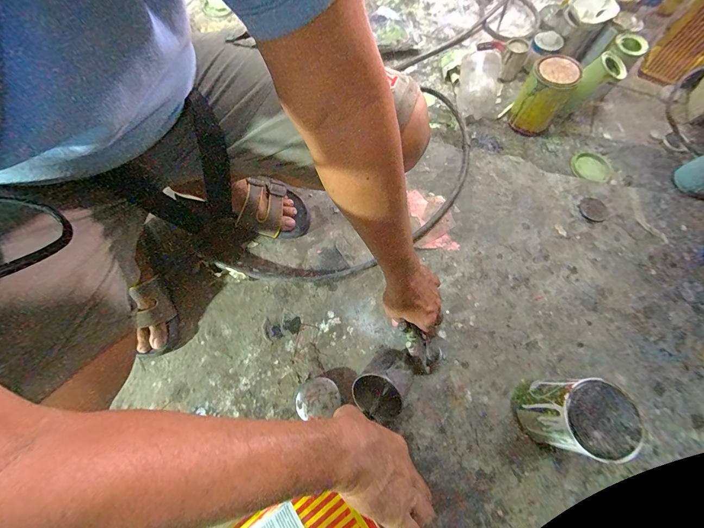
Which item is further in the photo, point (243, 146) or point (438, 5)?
point (438, 5)

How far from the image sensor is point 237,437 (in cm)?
23.5

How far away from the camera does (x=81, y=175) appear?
0.313 meters

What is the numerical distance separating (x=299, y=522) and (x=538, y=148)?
893mm

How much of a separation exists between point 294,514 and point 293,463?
12.8 centimetres

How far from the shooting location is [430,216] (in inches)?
26.22

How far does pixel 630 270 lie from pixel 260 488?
76.9 cm

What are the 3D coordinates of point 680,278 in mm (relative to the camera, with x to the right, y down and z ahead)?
(659, 29, 638)

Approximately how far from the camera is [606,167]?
30.48 inches

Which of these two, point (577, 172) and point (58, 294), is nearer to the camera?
point (58, 294)

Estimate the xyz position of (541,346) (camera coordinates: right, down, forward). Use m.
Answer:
(0.353, 0.153, 0.592)

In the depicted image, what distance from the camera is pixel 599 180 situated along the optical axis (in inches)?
28.74

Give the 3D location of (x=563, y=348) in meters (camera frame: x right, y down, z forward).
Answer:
(0.392, 0.157, 0.591)

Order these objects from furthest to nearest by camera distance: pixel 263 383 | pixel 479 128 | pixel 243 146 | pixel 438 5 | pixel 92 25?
1. pixel 438 5
2. pixel 479 128
3. pixel 263 383
4. pixel 243 146
5. pixel 92 25

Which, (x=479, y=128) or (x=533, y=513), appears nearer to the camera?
(x=533, y=513)

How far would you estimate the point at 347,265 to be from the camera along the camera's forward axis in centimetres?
63.8

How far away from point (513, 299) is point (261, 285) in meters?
0.494

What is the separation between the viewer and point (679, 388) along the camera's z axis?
1.866 feet

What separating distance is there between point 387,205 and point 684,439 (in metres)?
0.678

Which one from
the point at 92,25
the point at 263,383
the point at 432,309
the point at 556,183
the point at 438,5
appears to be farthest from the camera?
the point at 438,5

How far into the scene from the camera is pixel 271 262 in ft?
2.104

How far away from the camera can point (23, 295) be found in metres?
0.244

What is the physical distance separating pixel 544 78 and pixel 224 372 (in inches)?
34.87
